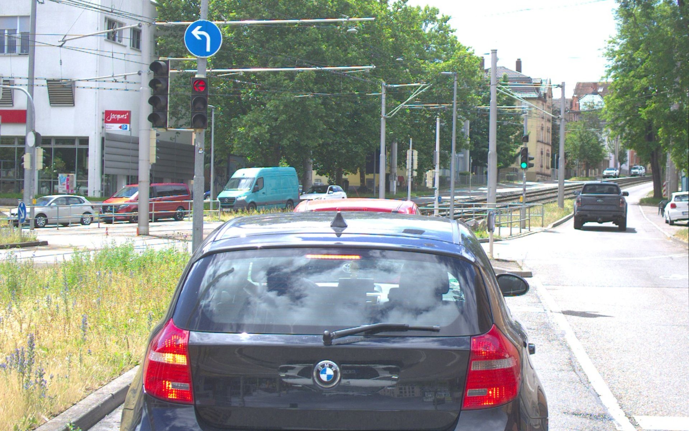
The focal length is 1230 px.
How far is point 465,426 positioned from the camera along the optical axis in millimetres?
4382

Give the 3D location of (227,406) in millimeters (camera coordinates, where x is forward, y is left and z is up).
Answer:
(4380, 409, -689)

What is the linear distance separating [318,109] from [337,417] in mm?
67104

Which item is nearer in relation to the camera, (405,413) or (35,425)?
(405,413)

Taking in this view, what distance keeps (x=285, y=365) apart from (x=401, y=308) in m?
0.74

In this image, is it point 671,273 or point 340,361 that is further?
point 671,273

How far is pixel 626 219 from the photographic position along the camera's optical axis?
46689mm

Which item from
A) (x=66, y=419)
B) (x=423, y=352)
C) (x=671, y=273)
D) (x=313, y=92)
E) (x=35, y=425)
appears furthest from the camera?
(x=313, y=92)

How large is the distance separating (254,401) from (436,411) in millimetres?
648

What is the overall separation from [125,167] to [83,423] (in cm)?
6331

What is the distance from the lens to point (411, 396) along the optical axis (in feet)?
14.7

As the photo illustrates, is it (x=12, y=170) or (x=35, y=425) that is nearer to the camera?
(x=35, y=425)

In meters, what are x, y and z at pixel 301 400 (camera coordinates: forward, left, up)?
(4.38, 0.14, -0.67)

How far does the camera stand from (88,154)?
69291 mm

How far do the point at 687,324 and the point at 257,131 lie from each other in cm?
5668

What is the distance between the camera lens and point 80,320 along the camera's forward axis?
11.9 meters

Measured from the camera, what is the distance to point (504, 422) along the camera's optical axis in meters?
4.43

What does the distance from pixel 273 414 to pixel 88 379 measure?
14.9 feet

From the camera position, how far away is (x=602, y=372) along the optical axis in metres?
10.8

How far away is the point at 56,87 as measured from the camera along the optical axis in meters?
69.4

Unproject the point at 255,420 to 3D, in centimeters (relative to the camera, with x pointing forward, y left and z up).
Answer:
(436, 31, -74)

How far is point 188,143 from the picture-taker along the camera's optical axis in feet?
260

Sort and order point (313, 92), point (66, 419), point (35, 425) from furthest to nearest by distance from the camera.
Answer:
point (313, 92) → point (66, 419) → point (35, 425)
